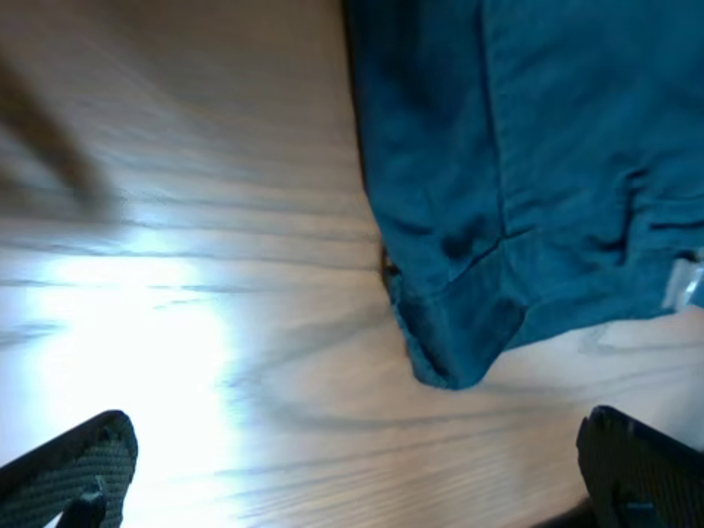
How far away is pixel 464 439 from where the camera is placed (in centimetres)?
24.1

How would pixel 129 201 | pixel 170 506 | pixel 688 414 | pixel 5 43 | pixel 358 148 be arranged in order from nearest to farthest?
1. pixel 5 43
2. pixel 129 201
3. pixel 358 148
4. pixel 170 506
5. pixel 688 414

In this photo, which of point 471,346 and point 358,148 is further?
point 471,346

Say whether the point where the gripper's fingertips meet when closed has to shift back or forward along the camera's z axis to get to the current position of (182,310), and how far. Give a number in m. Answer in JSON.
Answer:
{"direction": "forward", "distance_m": 0.048}

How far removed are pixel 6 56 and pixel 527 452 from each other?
0.294 m

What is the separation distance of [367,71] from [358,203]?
0.040 m

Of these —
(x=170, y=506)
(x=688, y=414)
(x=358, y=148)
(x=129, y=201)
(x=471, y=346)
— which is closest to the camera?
(x=129, y=201)

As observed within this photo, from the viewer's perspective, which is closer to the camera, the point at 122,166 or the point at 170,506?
the point at 122,166

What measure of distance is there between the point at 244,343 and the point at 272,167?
5.9cm

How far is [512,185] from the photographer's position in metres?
0.181

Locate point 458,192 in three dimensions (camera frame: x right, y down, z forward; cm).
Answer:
(3.8, -2.5, 16.9)

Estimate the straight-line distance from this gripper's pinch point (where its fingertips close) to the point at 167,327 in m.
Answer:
0.074

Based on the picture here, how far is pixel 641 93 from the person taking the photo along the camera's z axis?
0.192m

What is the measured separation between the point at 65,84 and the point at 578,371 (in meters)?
0.268

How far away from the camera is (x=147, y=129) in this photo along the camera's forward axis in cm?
11.9

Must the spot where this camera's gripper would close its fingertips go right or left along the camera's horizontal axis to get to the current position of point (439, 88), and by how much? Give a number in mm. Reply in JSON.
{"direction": "right", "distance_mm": 27}

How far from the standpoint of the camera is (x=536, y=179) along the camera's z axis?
0.185m

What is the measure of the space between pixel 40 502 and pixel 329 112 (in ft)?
0.365

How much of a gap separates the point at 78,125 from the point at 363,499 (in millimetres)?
195

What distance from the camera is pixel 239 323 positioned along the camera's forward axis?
0.504 ft

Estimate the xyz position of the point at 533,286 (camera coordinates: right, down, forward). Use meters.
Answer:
(0.081, 0.010, 0.212)

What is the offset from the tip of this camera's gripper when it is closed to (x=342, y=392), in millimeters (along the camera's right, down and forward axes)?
(-4, 17, 92)

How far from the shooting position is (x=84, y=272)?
0.413 ft

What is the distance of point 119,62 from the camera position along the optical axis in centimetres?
11.0

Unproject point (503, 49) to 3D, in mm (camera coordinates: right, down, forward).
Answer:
(49, -70, 154)

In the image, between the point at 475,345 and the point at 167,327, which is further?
the point at 475,345

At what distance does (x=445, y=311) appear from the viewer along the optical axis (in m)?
0.189
